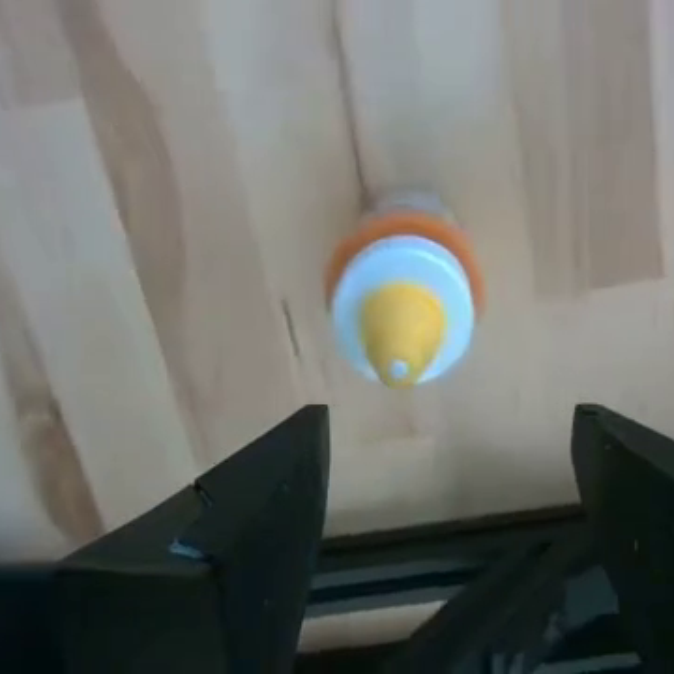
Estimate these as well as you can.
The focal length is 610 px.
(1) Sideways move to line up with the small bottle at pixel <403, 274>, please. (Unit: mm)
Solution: 12 mm left.
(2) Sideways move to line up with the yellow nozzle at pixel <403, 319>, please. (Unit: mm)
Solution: 12 mm left.
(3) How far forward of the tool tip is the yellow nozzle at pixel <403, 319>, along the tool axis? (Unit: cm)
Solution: 3.8 cm.
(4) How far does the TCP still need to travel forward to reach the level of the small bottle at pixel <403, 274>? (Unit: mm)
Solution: 45 mm.
